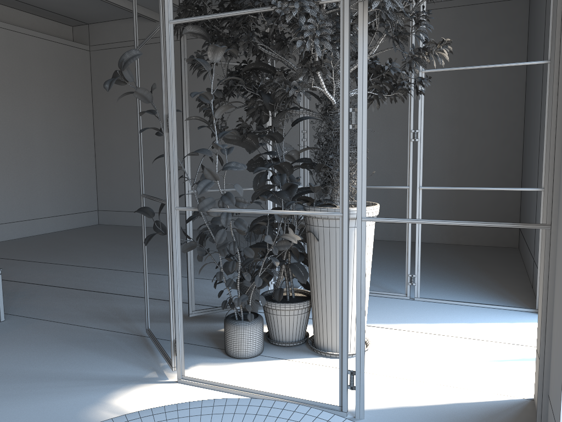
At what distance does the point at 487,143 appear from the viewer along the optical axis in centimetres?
765

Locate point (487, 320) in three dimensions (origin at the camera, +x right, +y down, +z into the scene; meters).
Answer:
(1.82, 0.96, 4.29)

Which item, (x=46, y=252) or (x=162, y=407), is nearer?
(x=162, y=407)

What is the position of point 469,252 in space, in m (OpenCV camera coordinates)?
(2.83, 0.62, 7.32)

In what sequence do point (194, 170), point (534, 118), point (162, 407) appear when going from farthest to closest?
point (194, 170) → point (534, 118) → point (162, 407)

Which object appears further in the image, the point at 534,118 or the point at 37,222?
the point at 37,222

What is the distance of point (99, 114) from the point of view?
34.7 feet

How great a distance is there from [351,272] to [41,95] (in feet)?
27.2

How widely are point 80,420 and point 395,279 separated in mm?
3913

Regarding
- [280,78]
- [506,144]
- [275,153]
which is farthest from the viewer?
[506,144]

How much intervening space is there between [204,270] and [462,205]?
14.2 feet

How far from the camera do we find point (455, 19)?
7.64m

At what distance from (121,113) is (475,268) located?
7696mm

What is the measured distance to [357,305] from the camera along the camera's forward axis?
2.63m

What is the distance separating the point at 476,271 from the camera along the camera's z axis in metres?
6.13

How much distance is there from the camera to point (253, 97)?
3872mm

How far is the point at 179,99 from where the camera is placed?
975cm

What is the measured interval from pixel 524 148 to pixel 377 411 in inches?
223

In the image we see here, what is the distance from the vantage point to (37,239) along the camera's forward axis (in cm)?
892

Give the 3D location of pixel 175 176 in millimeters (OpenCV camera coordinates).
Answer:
(-654, -212, 3011)

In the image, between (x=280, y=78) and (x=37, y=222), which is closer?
(x=280, y=78)

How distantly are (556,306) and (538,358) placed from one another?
2.48 feet

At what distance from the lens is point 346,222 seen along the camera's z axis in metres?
2.61
